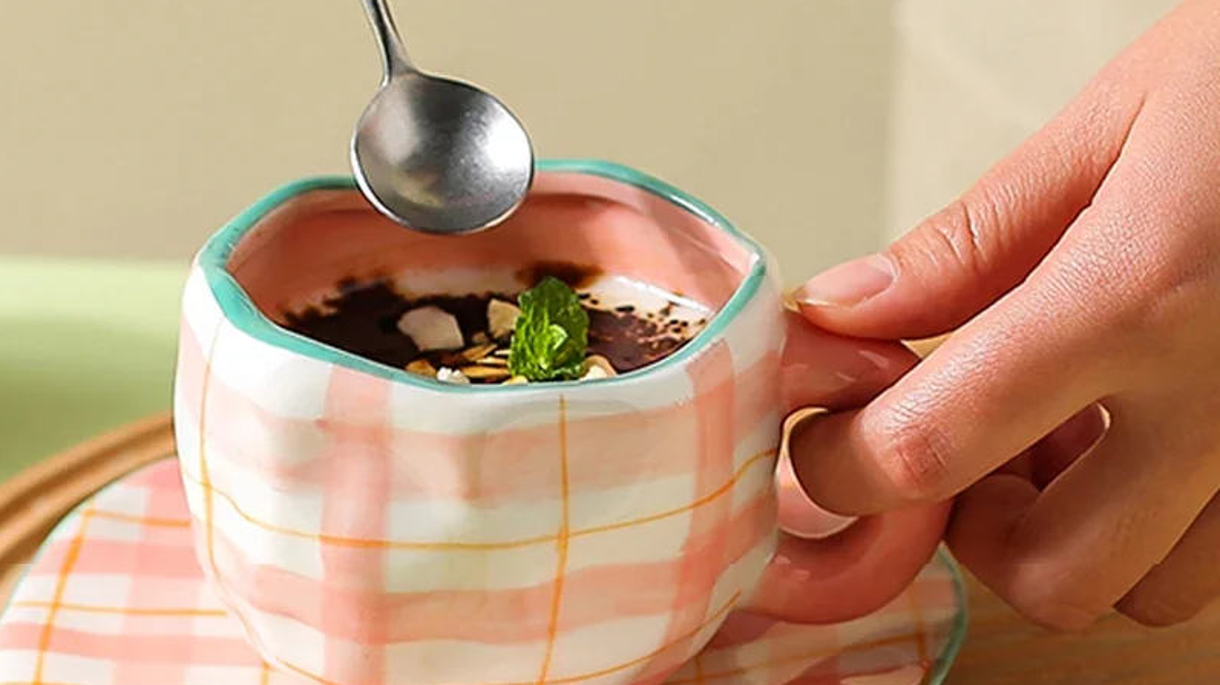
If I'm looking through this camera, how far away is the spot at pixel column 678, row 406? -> It's roughly 0.502 meters from the lens.
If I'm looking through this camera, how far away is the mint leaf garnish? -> It's roughly 0.531 meters from the lens.
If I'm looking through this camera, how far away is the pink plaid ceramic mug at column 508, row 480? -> It's roughly 0.498 meters from the lens.
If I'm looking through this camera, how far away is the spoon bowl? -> It's roughly 0.565 meters from the lens.
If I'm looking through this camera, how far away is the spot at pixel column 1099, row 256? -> It's roughly 0.509 meters from the lens.
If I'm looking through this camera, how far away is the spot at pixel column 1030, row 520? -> It's roughly 0.553 meters from the lens.
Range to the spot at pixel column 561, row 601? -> About 0.508 meters from the camera.
